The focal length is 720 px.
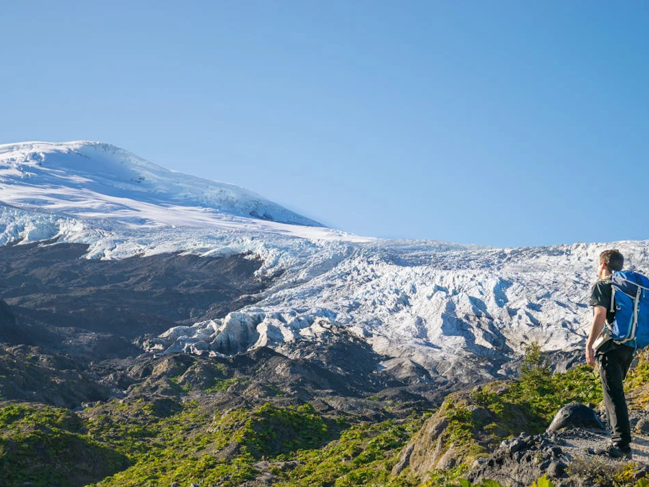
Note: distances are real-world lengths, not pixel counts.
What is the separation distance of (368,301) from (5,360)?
131 feet

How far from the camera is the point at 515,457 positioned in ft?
26.4

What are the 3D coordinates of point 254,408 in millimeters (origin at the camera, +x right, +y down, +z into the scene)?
(-3076, 7239, 31512)

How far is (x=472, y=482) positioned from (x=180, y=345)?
58914 mm

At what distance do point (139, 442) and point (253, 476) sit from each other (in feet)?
47.3

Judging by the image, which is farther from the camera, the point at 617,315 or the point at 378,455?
the point at 378,455

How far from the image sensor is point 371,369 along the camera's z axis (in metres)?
62.1

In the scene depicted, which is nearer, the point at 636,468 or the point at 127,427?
the point at 636,468

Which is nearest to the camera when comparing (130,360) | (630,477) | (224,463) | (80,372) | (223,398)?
(630,477)

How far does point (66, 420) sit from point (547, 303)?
50.1 metres

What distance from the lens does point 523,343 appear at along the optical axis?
64.6 metres

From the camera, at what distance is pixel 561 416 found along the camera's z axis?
9.23 m

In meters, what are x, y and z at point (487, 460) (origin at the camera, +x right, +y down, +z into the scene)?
(1.90, 2.53, 8.39)

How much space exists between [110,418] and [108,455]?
293 inches

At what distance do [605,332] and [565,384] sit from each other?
26.4 feet

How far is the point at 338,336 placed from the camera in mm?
67144

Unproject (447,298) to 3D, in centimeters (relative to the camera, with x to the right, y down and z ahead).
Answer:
(1252, 560, 7334)

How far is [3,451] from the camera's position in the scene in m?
23.0

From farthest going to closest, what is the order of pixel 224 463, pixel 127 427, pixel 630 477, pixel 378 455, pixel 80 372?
pixel 80 372 → pixel 127 427 → pixel 224 463 → pixel 378 455 → pixel 630 477

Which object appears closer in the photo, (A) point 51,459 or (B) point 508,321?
(A) point 51,459

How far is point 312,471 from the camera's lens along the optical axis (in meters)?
16.6

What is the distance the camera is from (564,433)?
863cm

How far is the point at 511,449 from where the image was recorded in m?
8.20
